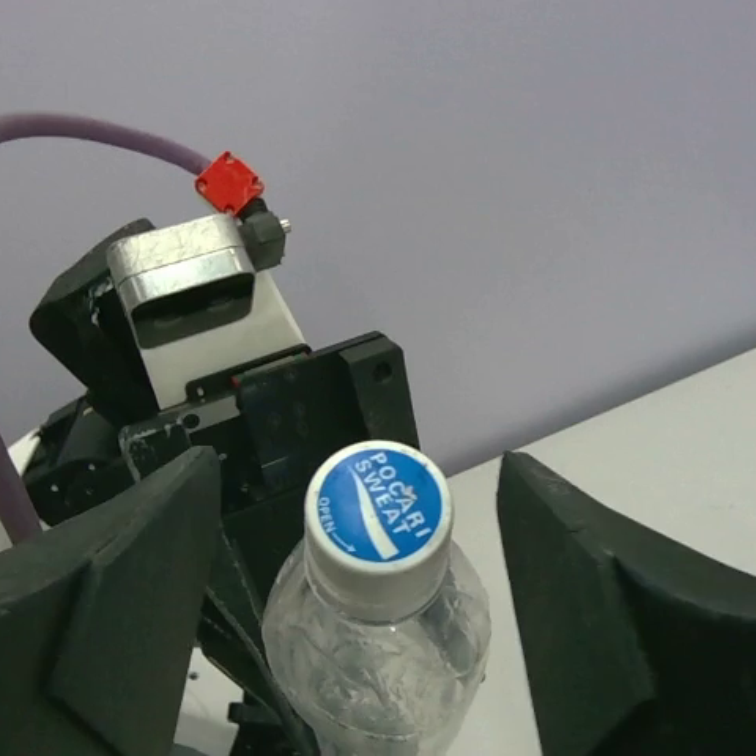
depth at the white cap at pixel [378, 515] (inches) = 5.3
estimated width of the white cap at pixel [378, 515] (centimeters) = 2.8
